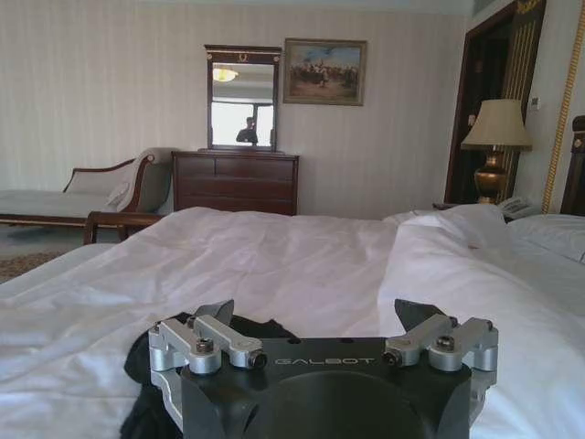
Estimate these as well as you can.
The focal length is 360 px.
The actual distance between the black fabric seen at 266,327 and the point at 77,26 is close to 3.99 m.
Seen from the camera, the point at 328,87 lies at a depth of 3.52 m.
In camera coordinates, the black fabric seen at 266,327 has a depth of 0.69 m.
The 3D distance between the point at 537,26 and the point at 341,15 comes to 1.69 m.
